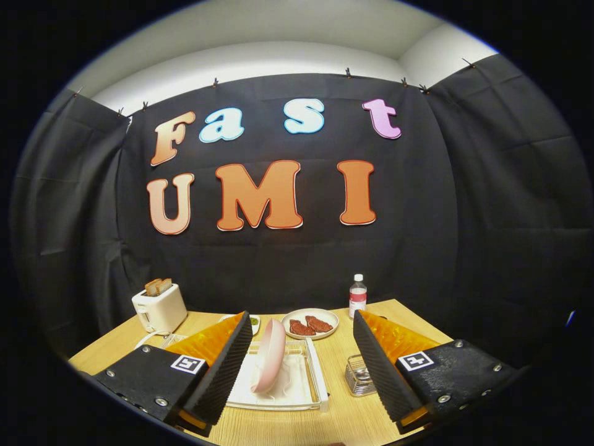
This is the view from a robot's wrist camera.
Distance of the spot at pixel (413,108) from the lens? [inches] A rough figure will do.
30 in or so.
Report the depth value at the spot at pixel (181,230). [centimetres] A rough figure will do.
Maybe 78 cm.
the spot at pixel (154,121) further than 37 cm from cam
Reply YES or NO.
YES
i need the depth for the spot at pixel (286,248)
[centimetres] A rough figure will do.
It's about 78 cm away.
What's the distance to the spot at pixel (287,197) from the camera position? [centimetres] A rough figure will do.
The spot at pixel (287,197) sits about 78 cm away.
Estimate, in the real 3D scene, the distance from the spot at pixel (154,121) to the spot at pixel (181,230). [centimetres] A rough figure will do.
Just about 74 cm.
